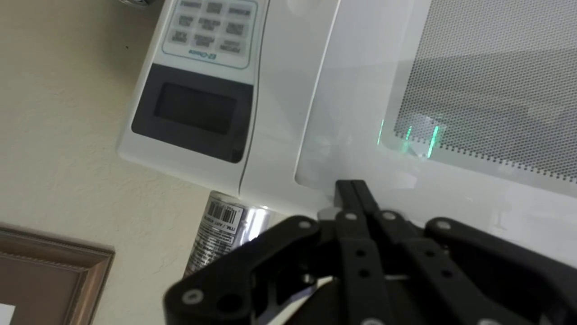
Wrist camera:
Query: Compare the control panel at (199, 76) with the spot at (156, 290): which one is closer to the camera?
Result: the control panel at (199, 76)
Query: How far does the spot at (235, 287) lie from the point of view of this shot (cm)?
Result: ~8.9 cm
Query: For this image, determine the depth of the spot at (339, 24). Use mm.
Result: ~184 mm
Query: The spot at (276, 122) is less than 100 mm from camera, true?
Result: no
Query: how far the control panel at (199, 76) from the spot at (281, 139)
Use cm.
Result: ~6.5 cm
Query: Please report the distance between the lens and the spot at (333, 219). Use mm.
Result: ~130 mm
